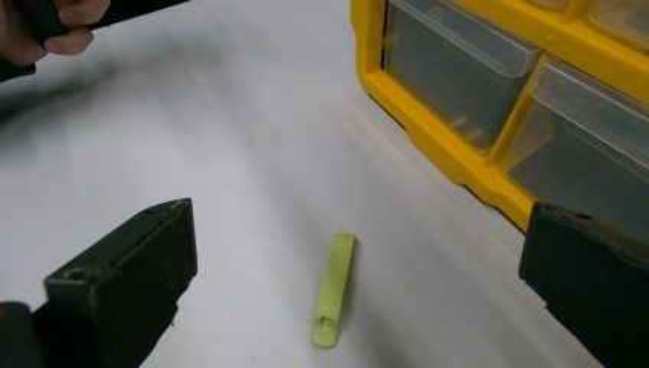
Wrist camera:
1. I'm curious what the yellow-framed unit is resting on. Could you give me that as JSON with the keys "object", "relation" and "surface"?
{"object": "yellow-framed drawer unit", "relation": "on", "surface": "white tabletop"}
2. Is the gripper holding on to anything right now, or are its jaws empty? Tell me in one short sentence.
The gripper's jaws are open and not holding anything.
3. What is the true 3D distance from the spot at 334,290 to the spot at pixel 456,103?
141mm.
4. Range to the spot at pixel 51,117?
311mm.
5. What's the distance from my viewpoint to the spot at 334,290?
189mm.
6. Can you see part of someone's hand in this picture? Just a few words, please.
Yes, at the top left.
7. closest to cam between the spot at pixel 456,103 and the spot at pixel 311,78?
The spot at pixel 456,103.
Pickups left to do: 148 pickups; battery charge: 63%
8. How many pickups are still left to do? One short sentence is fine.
There are 148 pickups left to do.
